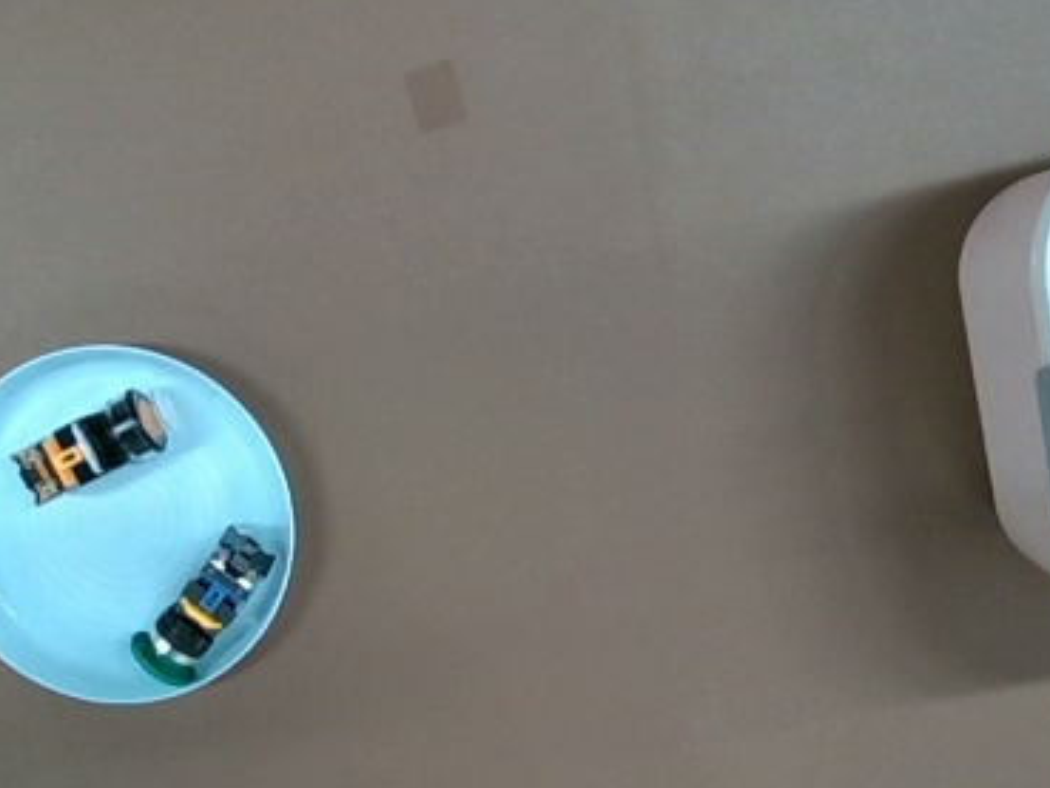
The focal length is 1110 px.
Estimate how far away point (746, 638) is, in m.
0.567
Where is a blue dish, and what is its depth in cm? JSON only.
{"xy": [52, 581], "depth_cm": 57.9}
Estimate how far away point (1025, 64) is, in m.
0.521
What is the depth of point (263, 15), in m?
0.536
